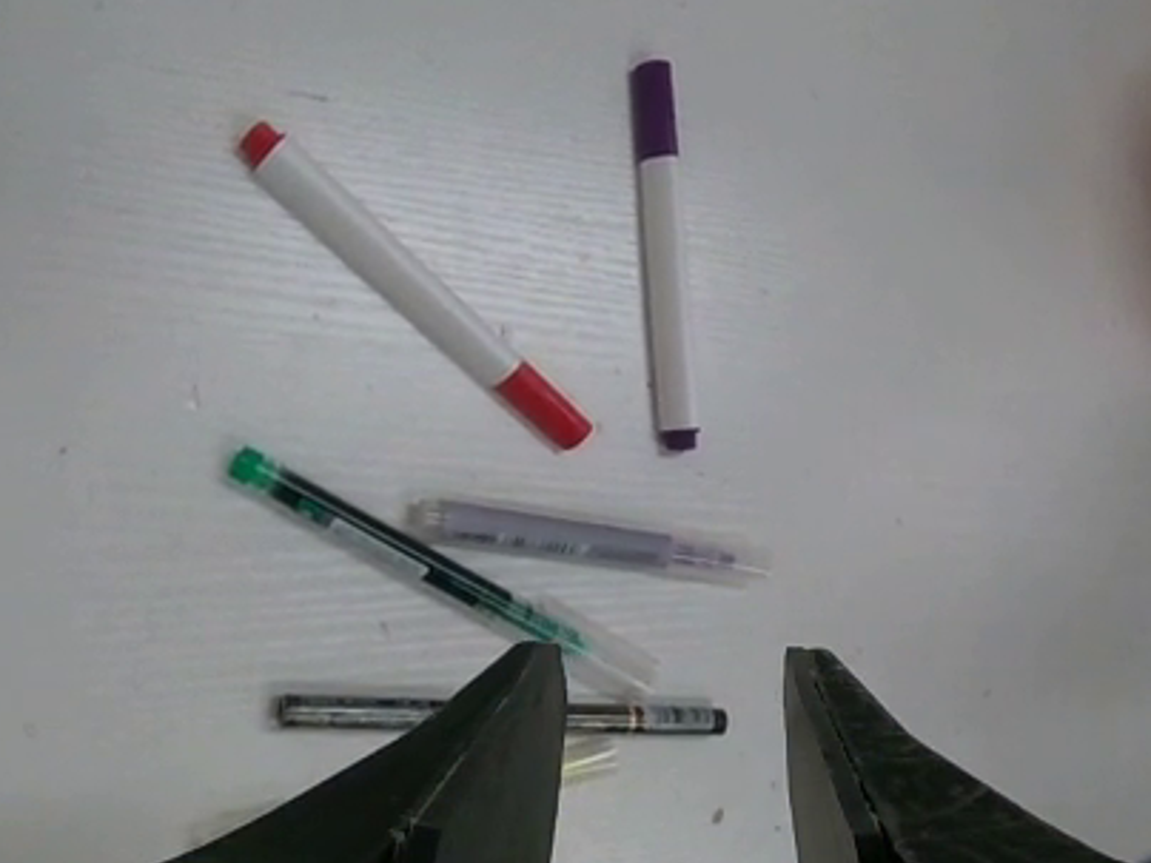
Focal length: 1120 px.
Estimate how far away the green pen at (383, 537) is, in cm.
33.6
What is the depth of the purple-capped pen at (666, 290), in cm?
35.3
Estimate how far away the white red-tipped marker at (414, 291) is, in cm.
30.2
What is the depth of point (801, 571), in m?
0.393
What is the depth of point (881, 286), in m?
0.408
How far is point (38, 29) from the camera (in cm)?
26.8
